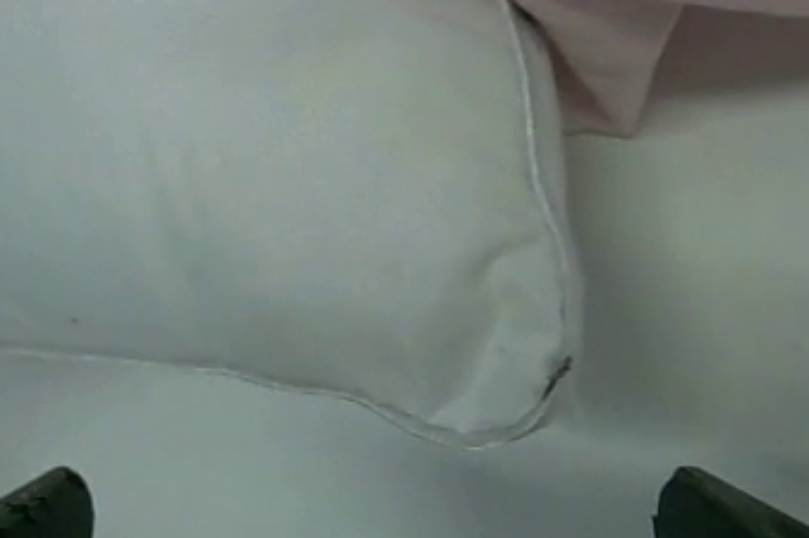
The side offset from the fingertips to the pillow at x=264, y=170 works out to 0.020m to the left.
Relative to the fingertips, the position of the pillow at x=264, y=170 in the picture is higher.
